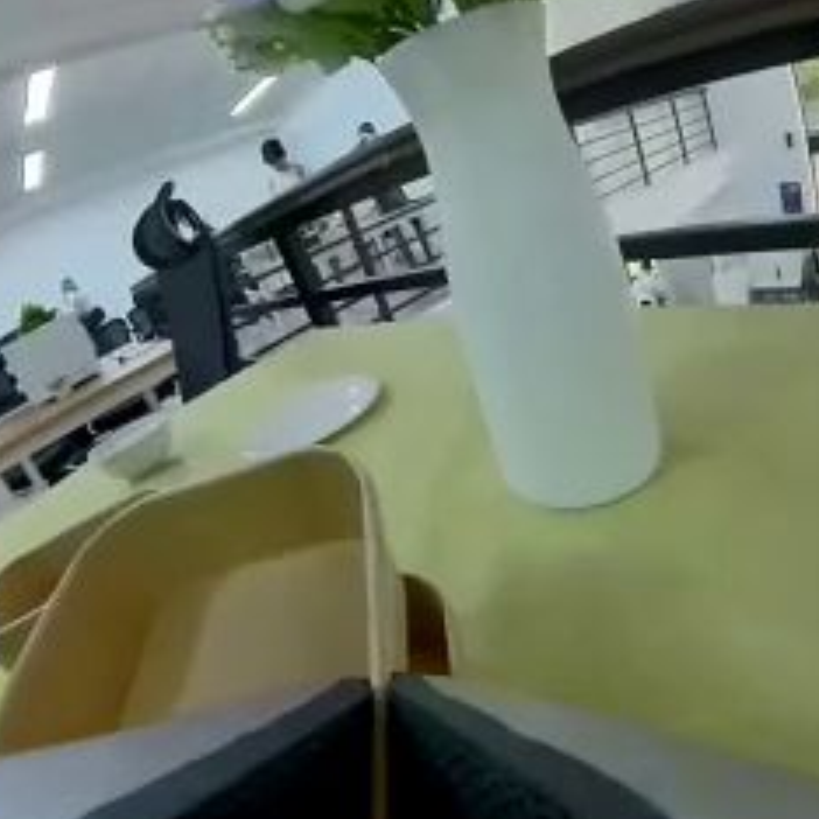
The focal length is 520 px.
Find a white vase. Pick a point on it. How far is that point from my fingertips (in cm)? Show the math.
Where the fingertips would meet: at (357, 665), depth: about 10.7 cm
White vase: at (540, 285), depth: about 22.3 cm
Forward = object depth - fingertip depth = 22.3 - 10.7 = 11.6 cm
Right of the fingertips: about 7.3 cm
Down from the fingertips: about -11.1 cm
Distance = sqrt(forward^2 + right^2 + down^2) = sqrt(11.6^2 + 7.3^2 + (-11.1)^2) = 17.6 cm
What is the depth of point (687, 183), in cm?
431.1
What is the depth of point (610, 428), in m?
0.245
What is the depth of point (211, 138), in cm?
441.8
